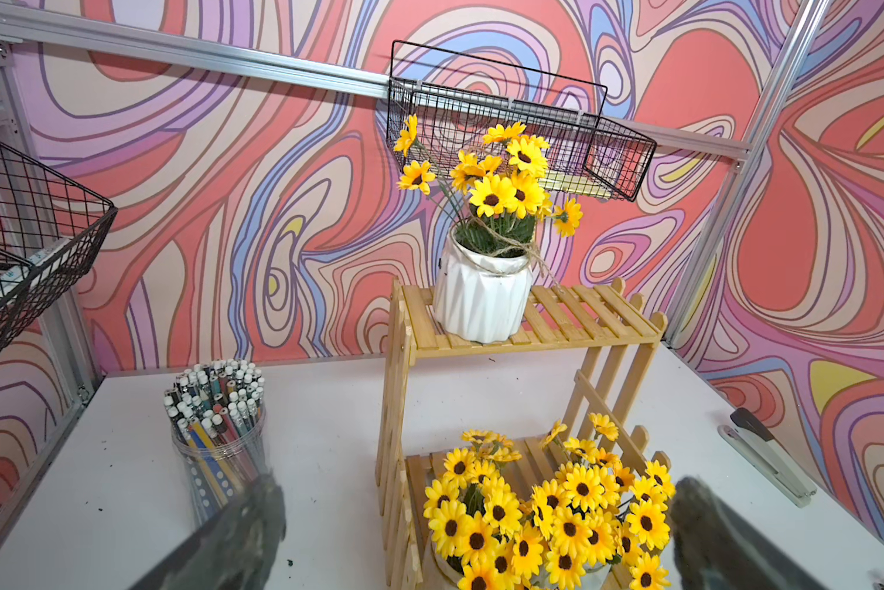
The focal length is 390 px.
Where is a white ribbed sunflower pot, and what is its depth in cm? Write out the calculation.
Position in the image: (481, 294)
Edge pixels: (437, 277), (525, 303)
Size in the image = sqrt((525 - 437)^2 + (303 - 277)^2) = 92 px
Physical size ≈ 8.4 cm
Depth = focal length * physical size / size in the image = 390 * 8.4 / 92 = 35.6 cm
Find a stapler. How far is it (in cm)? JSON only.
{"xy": [750, 438], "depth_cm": 69.4}
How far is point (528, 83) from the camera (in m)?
0.664
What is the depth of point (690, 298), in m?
1.000
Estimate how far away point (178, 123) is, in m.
0.526
